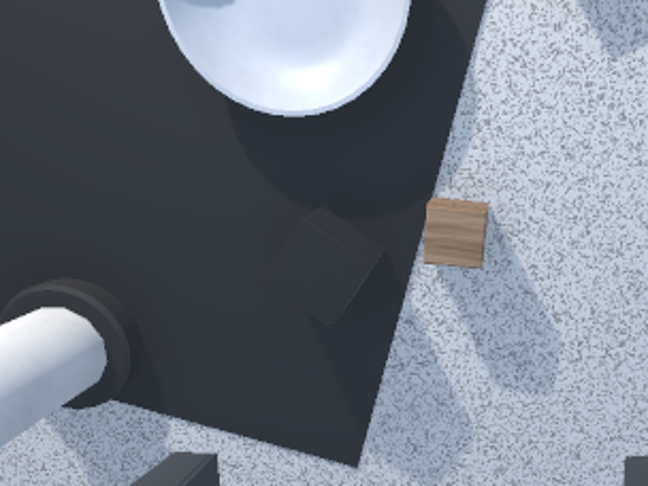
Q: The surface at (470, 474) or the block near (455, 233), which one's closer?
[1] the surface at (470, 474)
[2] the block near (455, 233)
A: [2]
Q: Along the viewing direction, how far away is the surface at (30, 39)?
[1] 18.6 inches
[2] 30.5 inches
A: [1]
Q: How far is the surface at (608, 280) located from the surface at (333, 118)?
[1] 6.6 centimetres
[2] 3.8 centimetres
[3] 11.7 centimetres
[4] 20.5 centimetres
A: [4]
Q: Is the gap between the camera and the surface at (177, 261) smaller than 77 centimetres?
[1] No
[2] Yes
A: [2]
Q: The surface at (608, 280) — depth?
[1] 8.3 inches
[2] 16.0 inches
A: [2]
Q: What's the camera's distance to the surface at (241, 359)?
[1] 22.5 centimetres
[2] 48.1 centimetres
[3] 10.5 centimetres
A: [2]
